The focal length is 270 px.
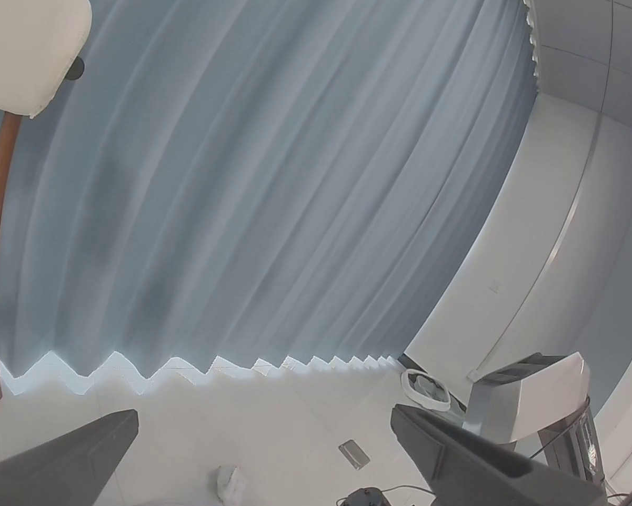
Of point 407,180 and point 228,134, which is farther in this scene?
point 407,180

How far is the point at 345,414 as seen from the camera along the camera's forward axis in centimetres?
110.2

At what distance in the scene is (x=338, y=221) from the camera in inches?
35.44

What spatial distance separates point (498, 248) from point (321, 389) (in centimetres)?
156.6

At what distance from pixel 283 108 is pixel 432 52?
2.171 ft

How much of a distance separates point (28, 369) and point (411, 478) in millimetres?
1365

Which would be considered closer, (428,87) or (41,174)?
(41,174)

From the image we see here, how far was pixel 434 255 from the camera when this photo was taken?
1520 millimetres

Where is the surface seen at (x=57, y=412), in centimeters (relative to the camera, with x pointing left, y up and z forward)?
(60.2, -37.8, 39.3)

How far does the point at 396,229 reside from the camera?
1.148 m

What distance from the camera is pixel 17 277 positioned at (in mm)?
318

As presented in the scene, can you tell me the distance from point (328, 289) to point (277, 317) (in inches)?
9.04

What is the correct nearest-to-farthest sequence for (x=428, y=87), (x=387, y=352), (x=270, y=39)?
(x=270, y=39)
(x=428, y=87)
(x=387, y=352)

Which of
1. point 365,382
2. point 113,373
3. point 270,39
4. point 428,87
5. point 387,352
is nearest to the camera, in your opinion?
point 270,39

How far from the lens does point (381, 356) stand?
185.6 centimetres

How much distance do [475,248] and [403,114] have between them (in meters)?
1.427

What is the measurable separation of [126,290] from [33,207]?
0.296 metres

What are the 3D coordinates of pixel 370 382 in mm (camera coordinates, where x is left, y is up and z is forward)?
(-350, -760, 1541)

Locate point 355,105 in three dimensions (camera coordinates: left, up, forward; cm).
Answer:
(-12.0, 40.0, 71.0)

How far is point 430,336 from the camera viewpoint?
2017 mm

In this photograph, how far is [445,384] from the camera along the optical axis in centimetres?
187.2

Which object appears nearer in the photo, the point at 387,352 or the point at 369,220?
the point at 369,220

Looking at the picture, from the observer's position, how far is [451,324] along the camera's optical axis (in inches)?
76.27
